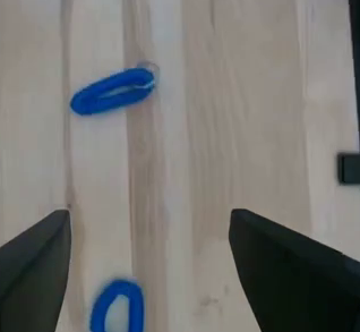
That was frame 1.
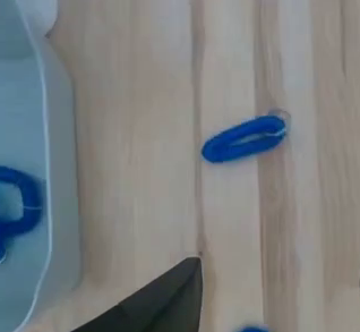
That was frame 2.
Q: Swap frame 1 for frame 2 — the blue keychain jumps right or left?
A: Right
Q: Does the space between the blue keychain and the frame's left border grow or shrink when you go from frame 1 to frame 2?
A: Grow
